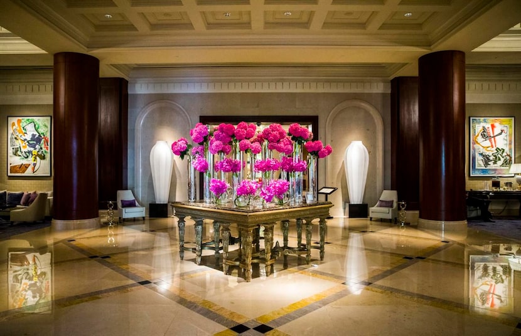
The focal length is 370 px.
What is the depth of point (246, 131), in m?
4.64
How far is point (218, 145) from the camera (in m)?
4.59
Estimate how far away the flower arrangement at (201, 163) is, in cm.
476.6
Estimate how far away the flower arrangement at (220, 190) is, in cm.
457.0
